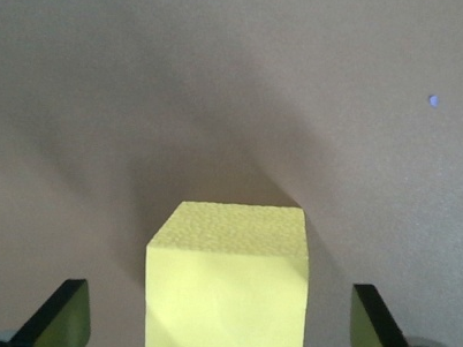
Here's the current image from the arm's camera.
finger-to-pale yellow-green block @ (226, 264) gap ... 1.8 cm
